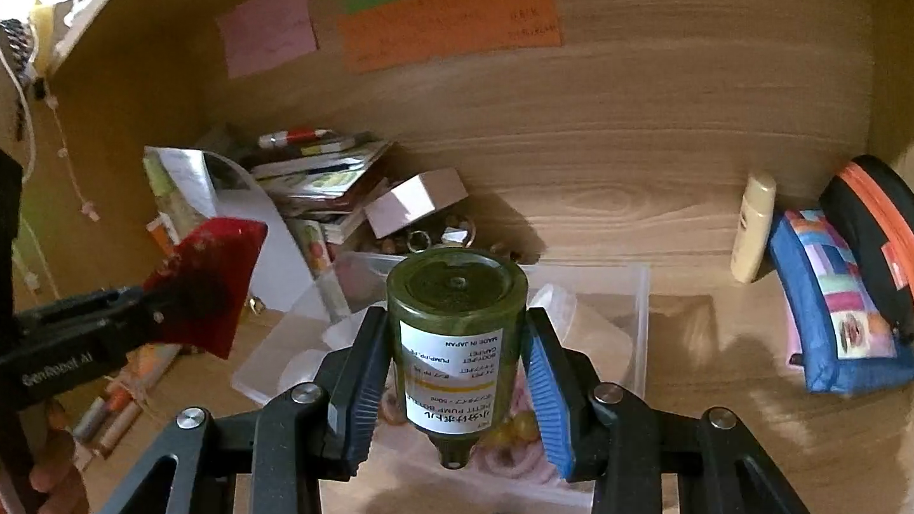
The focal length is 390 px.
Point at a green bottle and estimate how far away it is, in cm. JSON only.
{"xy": [457, 304], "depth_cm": 10.1}
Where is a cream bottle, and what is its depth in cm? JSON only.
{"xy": [761, 192], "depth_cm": 24.4}
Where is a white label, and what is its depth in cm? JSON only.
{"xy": [450, 375], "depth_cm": 10.1}
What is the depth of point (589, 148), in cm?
33.2
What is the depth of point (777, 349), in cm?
22.2
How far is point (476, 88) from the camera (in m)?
0.34
